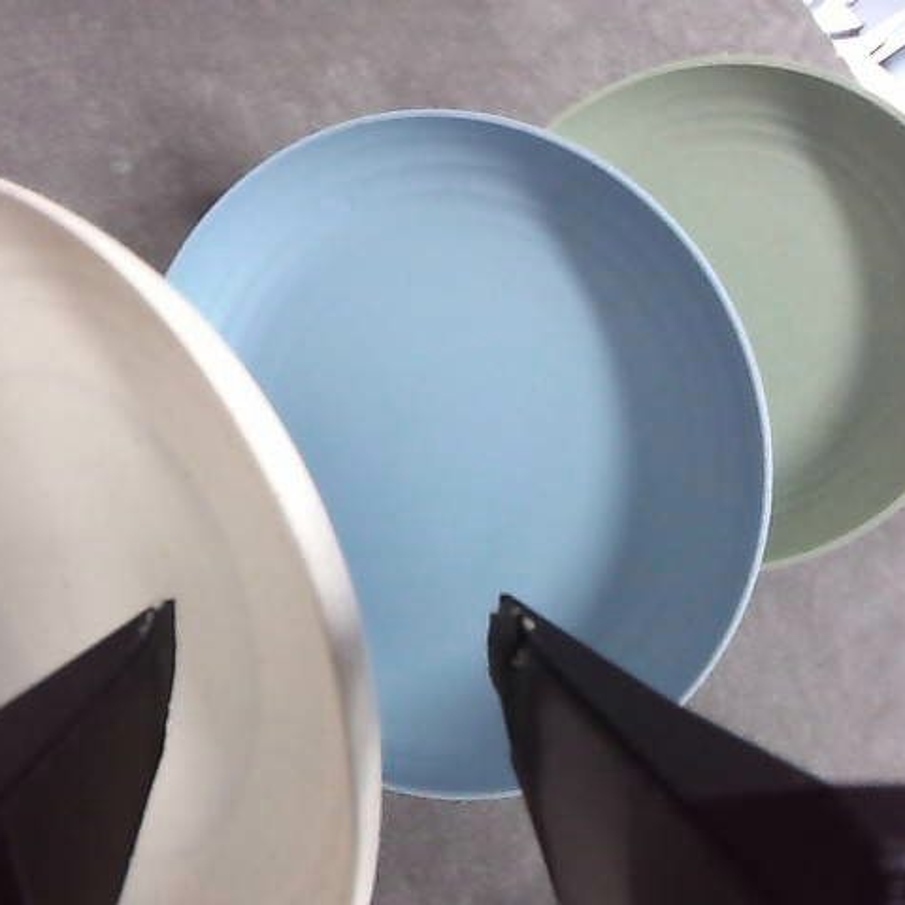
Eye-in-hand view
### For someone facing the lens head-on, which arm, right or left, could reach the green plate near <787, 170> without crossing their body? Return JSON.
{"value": "left"}

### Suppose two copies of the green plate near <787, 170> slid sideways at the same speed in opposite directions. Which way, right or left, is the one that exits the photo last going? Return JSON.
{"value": "left"}

